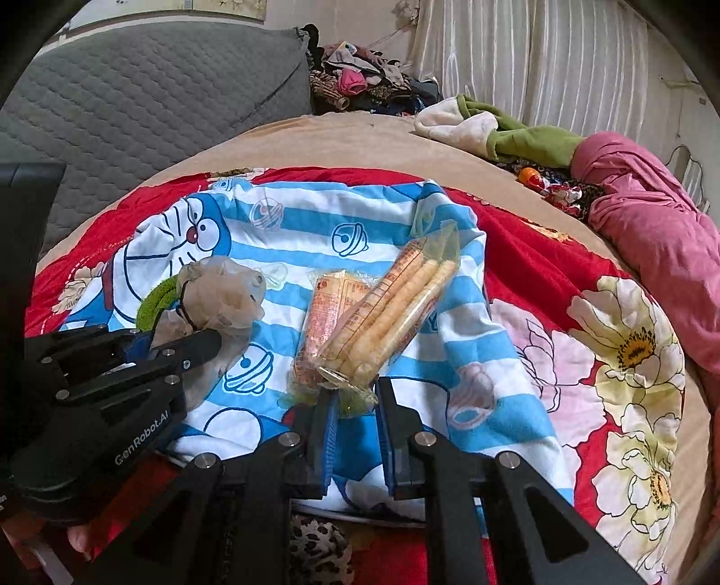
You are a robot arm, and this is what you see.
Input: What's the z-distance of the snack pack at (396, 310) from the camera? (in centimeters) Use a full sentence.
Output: Seen from the camera, the snack pack at (396, 310) lies at a depth of 12.0 centimeters.
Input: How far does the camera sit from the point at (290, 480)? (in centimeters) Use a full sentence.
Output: Seen from the camera, the point at (290, 480) lies at a depth of 6.3 centimeters.
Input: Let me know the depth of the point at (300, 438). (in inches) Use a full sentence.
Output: The camera sees the point at (300, 438) at a depth of 3.1 inches.
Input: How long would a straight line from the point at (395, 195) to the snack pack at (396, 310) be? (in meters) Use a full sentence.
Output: The segment joining the point at (395, 195) and the snack pack at (396, 310) has a length of 0.156 meters.
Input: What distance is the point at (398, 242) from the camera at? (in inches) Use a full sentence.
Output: The point at (398, 242) is at a depth of 9.6 inches.
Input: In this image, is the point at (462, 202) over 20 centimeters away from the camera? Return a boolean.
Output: true
